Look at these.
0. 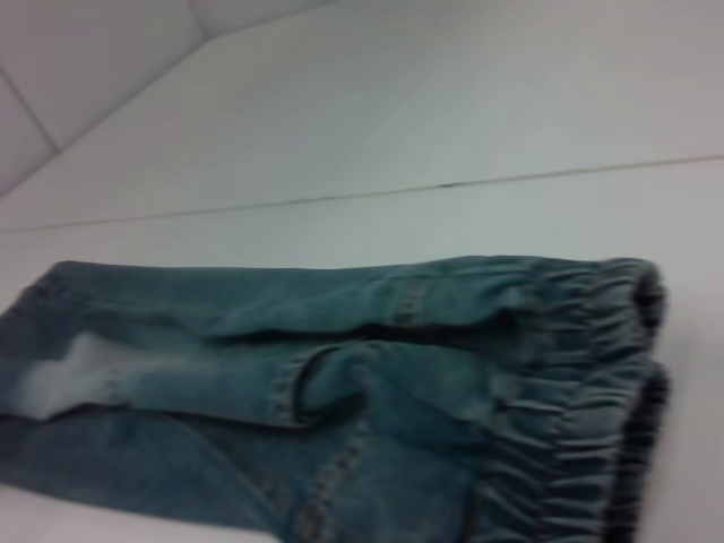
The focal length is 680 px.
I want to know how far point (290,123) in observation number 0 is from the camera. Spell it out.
Seventy-three centimetres
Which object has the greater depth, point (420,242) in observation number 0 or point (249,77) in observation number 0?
Point (249,77) in observation number 0
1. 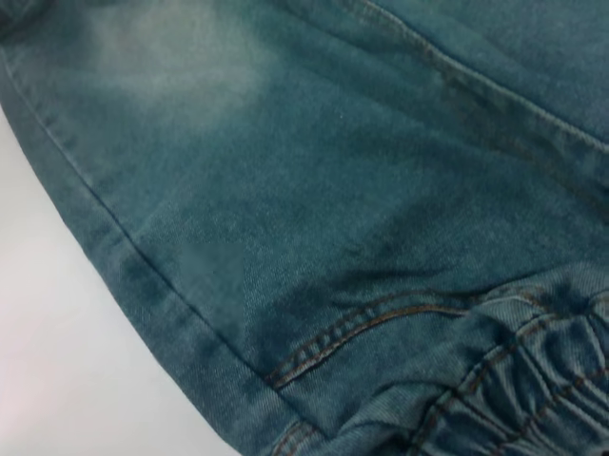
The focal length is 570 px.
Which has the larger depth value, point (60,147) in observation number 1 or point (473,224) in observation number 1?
Point (60,147) in observation number 1
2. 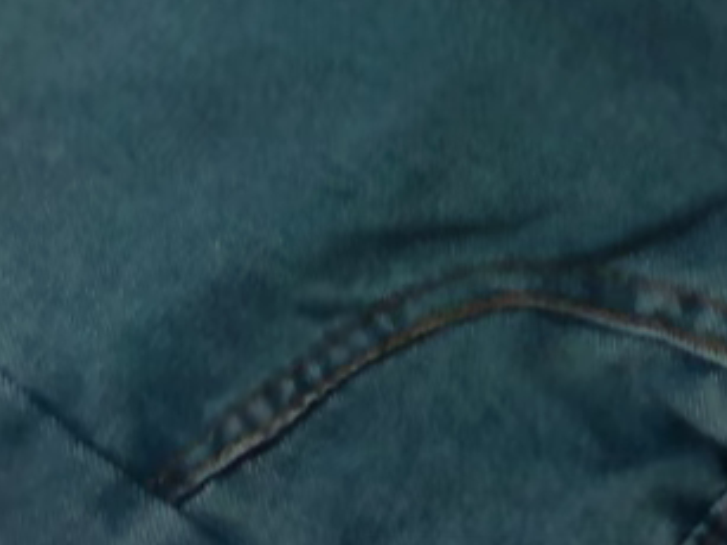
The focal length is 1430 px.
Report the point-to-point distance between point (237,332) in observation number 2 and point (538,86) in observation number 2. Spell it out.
Seven centimetres
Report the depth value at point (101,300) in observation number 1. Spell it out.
Twenty-nine centimetres
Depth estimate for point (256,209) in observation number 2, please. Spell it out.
Twenty-seven centimetres
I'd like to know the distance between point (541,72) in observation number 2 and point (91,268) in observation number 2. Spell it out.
Nine centimetres
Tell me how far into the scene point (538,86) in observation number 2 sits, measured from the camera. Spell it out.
Twenty-six centimetres
